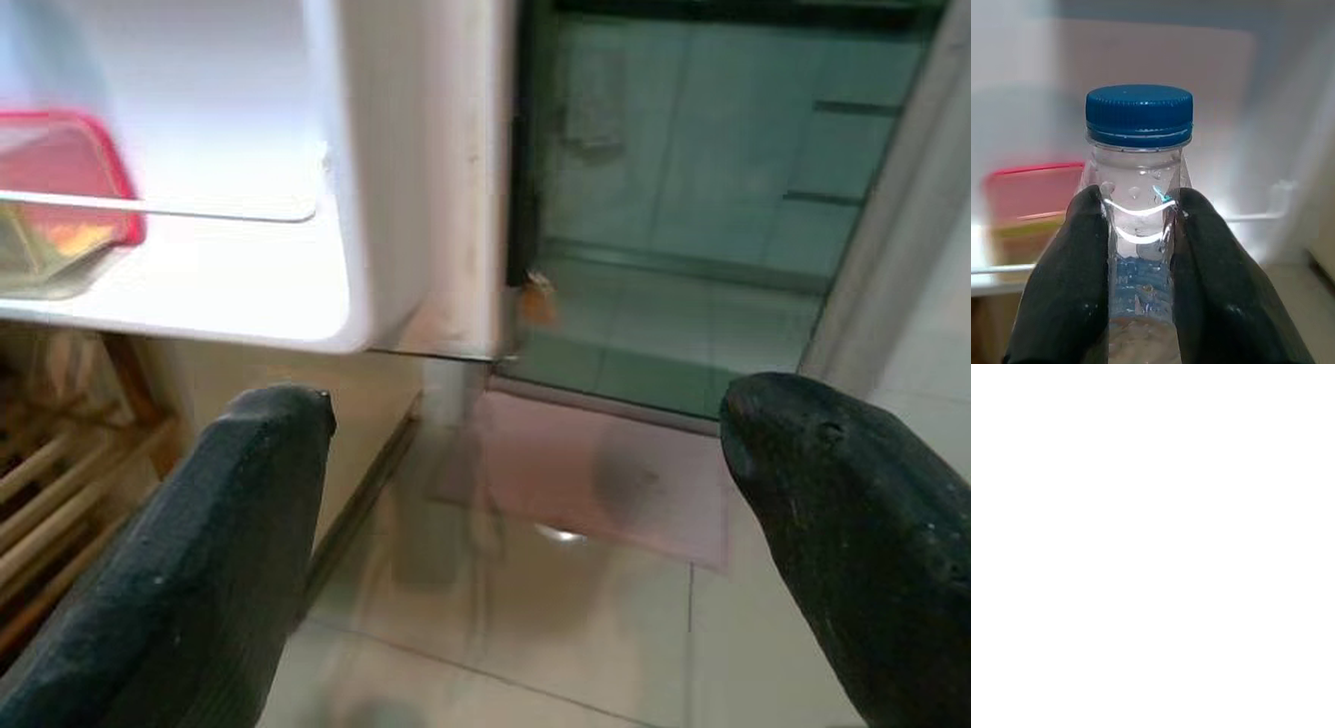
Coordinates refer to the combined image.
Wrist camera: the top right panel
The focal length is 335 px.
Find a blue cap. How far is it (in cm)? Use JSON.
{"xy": [1140, 114], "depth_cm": 7.6}
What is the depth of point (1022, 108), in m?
0.274
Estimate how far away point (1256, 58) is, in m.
0.265
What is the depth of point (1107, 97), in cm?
8.1
